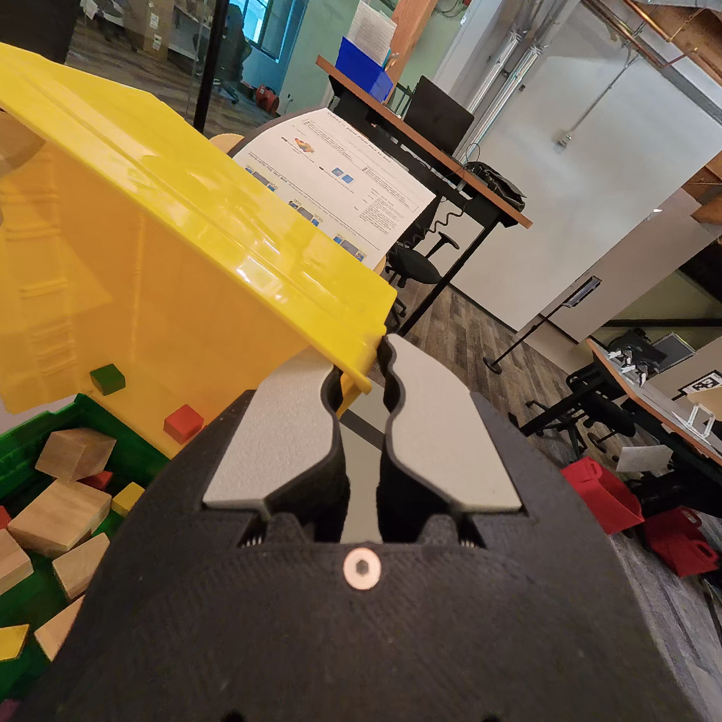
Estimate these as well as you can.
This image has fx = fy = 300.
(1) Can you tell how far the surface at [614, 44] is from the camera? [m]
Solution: 3.041m
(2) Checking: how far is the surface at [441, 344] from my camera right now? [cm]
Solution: 298.0cm
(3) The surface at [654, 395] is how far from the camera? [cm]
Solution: 202.7cm
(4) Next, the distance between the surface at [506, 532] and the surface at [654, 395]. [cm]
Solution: 276.6cm
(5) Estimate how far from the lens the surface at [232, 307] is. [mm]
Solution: 211mm
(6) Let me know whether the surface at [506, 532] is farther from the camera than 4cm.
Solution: Yes
